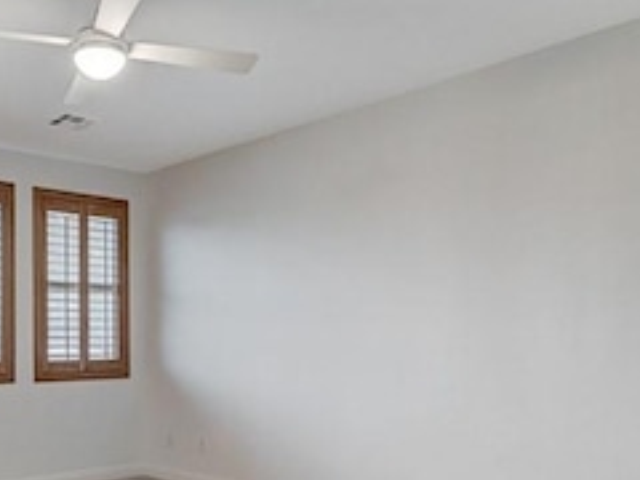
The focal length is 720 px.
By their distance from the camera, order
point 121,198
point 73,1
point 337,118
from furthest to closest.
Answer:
point 121,198 → point 337,118 → point 73,1

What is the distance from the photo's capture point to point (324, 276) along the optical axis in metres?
5.14

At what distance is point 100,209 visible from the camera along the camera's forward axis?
19.7 feet

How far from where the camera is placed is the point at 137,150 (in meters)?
5.67

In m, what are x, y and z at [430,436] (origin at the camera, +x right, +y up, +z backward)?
(0.63, -1.20, -4.52)

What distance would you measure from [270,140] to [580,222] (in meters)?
2.26

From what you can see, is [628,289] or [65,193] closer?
[628,289]

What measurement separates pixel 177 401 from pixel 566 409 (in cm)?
305

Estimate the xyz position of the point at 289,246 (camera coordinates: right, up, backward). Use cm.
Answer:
(-26, -6, -536)

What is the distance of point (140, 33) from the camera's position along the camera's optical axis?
362cm

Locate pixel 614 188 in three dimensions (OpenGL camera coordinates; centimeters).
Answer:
(136, 21, -413)

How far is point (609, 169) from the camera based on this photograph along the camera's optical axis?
4.15 metres

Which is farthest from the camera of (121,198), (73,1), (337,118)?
(121,198)

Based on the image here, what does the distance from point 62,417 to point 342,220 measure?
8.81 ft

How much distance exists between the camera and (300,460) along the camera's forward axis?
5.06 metres

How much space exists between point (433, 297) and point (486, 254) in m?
0.39

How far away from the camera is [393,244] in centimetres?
485

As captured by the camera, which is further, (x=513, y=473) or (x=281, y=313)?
(x=281, y=313)

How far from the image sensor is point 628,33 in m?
4.16

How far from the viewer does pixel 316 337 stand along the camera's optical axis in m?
5.10

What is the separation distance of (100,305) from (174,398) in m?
1.04

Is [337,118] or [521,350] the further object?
[337,118]

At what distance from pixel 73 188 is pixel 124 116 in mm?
1294
